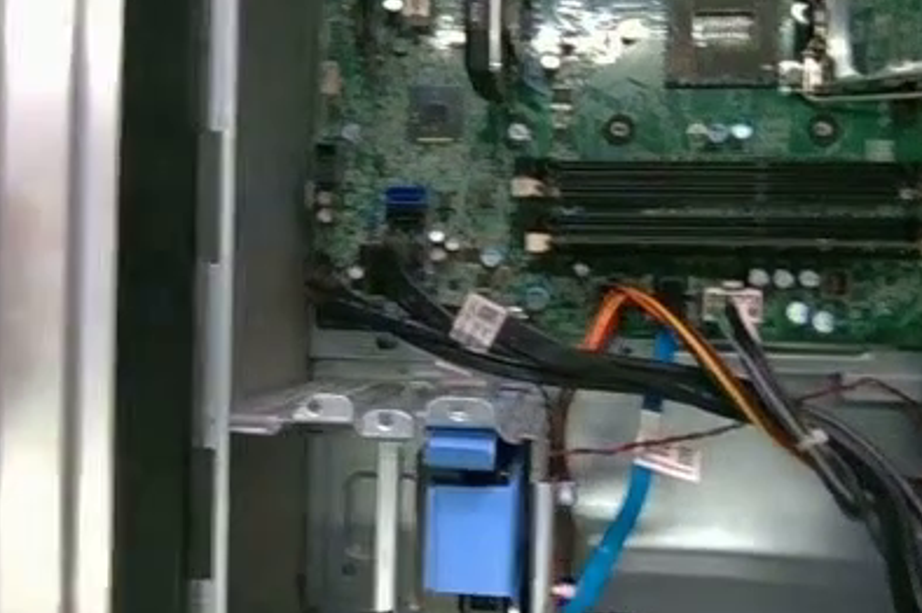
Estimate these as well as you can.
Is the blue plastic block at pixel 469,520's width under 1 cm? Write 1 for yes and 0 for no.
0
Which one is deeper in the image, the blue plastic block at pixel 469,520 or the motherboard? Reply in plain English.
I think the motherboard.
